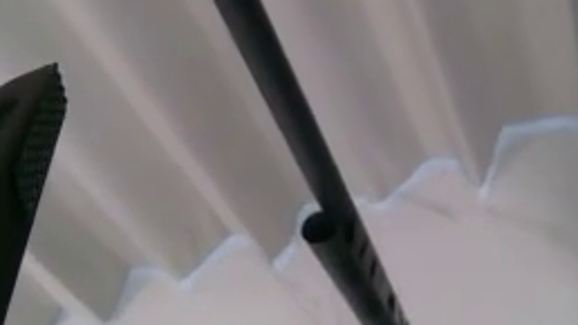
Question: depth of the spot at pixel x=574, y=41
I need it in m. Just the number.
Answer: 1.23

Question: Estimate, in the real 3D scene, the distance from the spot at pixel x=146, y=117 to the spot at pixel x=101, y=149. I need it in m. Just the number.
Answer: 0.10

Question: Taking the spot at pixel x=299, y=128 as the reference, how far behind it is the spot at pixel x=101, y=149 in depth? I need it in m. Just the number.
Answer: 0.84

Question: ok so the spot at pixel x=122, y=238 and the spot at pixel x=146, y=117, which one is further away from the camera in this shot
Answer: spot at pixel x=122, y=238

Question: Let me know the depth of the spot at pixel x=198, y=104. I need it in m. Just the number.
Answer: 1.22

